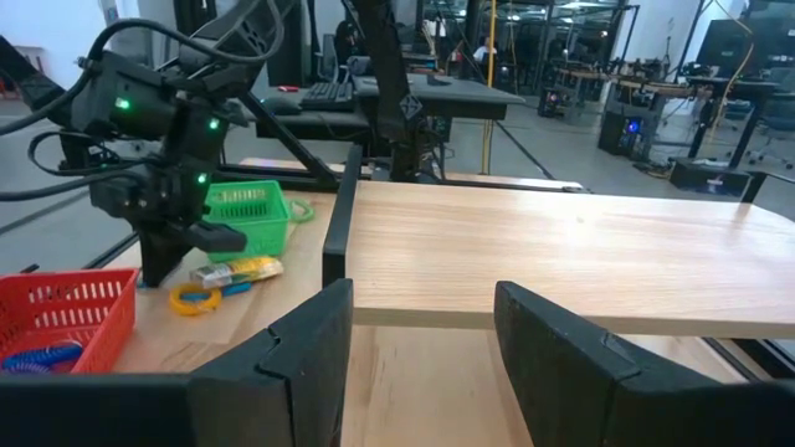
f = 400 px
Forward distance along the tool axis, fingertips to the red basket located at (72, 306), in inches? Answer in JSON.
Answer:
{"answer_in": 9.0}
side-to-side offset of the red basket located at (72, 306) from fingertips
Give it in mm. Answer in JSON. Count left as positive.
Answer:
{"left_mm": 315}
